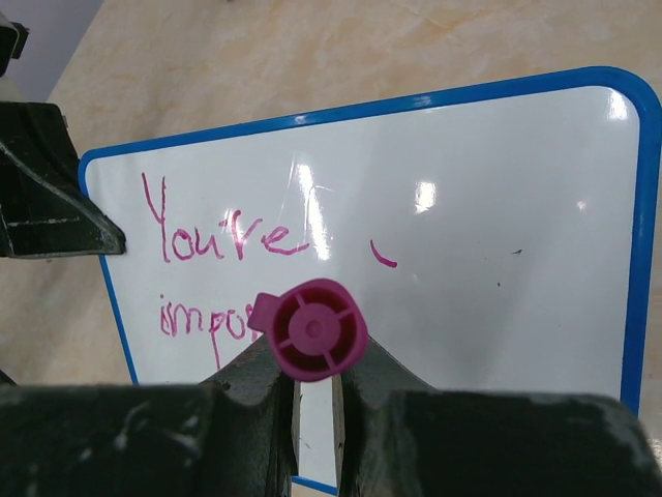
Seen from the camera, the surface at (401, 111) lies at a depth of 0.161 metres.
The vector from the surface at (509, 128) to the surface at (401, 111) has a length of 0.041 metres.
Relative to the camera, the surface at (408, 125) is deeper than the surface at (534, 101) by 0.022 metres.
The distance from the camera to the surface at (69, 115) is 0.555 metres.
